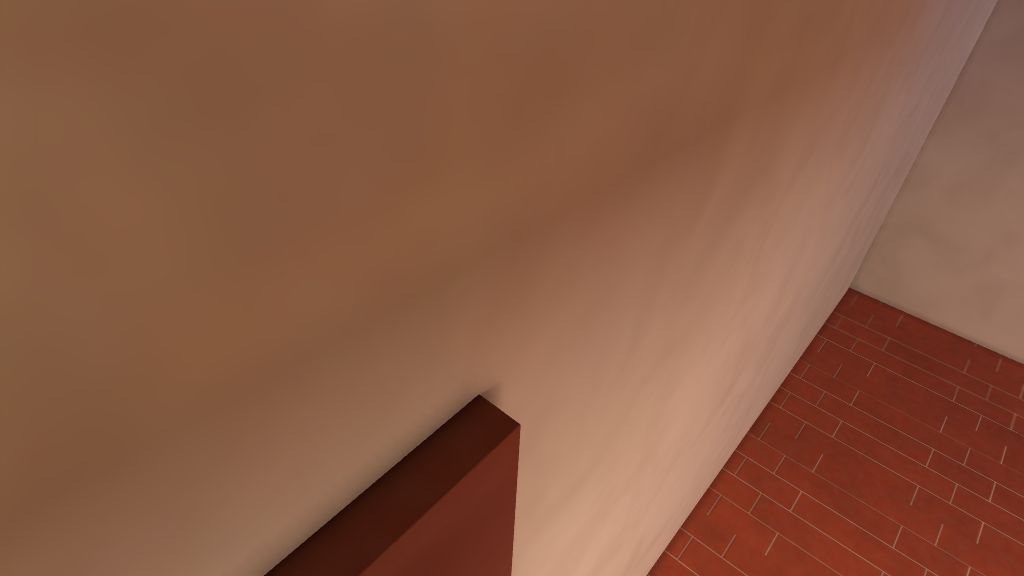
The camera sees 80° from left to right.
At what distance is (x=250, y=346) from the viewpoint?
387 millimetres

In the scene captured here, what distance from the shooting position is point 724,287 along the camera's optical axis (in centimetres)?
133.6

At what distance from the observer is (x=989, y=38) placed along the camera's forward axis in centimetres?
321.6

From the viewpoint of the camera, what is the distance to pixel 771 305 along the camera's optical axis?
197.1 centimetres

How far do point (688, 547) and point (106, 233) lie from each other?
10.139 feet

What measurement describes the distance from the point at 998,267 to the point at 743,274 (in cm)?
331.9

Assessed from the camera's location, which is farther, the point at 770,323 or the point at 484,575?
the point at 770,323

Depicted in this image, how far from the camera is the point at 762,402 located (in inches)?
129.98

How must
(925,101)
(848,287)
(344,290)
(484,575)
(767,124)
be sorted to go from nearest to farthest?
1. (344,290)
2. (484,575)
3. (767,124)
4. (925,101)
5. (848,287)

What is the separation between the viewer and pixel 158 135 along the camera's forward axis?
286mm

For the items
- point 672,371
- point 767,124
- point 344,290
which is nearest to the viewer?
point 344,290

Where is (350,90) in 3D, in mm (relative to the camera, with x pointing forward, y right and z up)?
(357, -94, 115)

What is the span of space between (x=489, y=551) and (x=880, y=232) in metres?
4.204

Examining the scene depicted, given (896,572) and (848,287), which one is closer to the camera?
(896,572)

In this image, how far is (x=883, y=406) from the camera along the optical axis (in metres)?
3.590

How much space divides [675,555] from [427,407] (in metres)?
2.699

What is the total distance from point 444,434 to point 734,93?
0.600 metres

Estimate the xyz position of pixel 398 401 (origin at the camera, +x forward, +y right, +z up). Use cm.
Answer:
(54.8, -10.2, -10.2)

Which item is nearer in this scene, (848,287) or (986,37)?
(986,37)

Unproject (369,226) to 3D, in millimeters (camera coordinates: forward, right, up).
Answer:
(419, -98, 42)

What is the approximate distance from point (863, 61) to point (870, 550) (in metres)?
2.533

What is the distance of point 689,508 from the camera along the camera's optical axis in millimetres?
2914

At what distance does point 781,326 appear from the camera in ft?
7.939
